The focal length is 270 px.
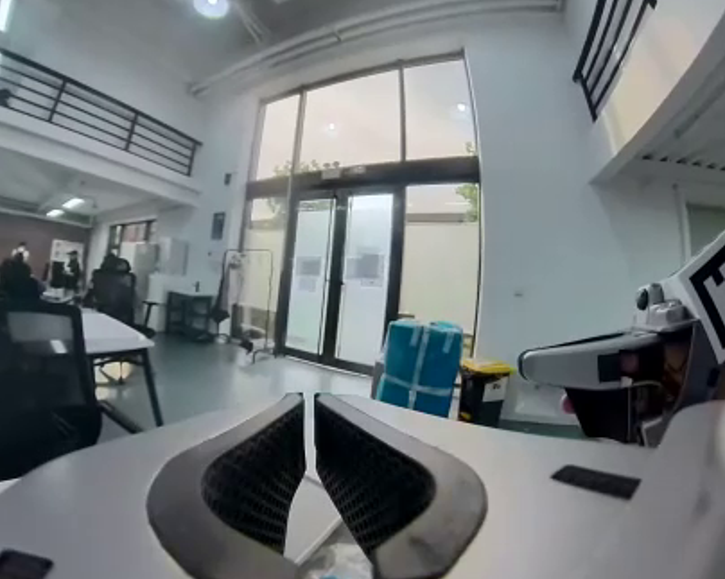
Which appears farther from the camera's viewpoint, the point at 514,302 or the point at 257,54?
the point at 257,54

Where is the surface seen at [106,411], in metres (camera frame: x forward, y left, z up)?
(0.600, 0.784, -0.425)

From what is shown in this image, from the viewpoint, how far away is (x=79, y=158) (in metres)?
2.09

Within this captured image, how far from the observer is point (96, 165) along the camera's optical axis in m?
2.33

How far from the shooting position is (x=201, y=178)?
13.318 ft

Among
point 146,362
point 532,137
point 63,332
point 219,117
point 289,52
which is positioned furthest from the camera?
point 219,117

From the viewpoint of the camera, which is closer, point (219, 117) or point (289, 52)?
point (289, 52)

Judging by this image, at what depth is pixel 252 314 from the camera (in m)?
3.91

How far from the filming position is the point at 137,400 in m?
1.72

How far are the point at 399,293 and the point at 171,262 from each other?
3.79m

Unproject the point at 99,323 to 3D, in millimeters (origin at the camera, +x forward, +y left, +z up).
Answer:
(1191, 1582, -262)

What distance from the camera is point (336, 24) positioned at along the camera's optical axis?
2.73 metres

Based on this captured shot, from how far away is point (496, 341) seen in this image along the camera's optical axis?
273.7cm

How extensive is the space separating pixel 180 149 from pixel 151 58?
176.8cm

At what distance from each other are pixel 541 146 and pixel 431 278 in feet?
6.33

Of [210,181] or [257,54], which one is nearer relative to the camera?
[257,54]

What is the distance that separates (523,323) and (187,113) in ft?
19.91

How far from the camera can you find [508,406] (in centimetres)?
247.2

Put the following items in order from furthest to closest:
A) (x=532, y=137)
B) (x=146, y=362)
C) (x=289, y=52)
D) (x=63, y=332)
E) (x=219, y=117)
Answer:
(x=219, y=117)
(x=289, y=52)
(x=532, y=137)
(x=146, y=362)
(x=63, y=332)

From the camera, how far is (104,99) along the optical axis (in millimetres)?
2249

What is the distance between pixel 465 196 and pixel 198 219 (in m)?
4.21

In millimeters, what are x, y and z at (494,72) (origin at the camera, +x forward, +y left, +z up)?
(2667, -1756, 2576)

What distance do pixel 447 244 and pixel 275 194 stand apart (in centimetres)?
260.0
